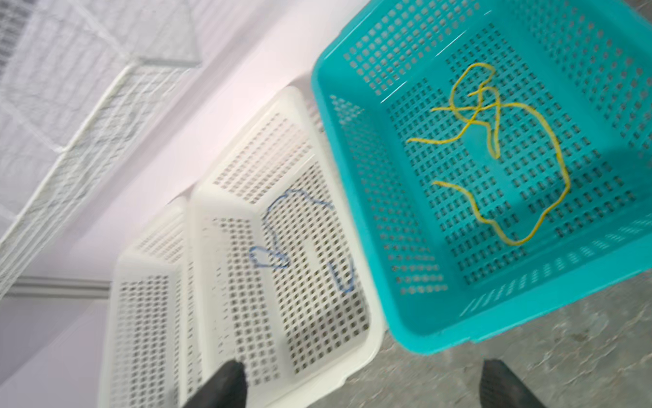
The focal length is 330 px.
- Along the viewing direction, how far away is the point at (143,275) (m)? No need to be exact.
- The depth is 0.71m.
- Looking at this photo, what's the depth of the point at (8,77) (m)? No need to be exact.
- Somewhere near 0.39m.
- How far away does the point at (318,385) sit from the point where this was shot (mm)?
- The depth is 307mm.
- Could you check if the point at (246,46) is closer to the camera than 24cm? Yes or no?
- No
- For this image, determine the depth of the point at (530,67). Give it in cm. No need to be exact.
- Depth: 33cm.
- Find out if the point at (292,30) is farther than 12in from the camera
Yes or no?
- Yes
